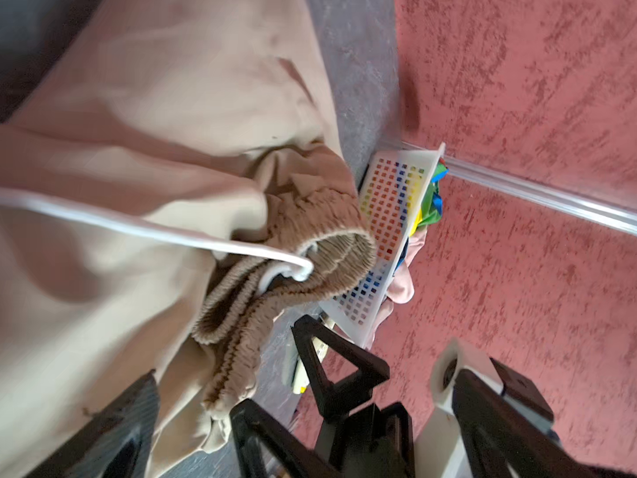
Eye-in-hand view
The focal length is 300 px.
[request] State which side of the image the cloth @ (175, 125) should be moved toward to align with the gripper.
[reply] right
[request] If the robot picked up the white basket @ (399, 175) and carried it to the cloth @ (175, 125), would that object end up farther from the camera or closer to it than where it started?
[reply] closer
[request] In this image, should the gripper shift left or right to widen the gap between itself and the white basket @ (399, 175)?
[reply] left
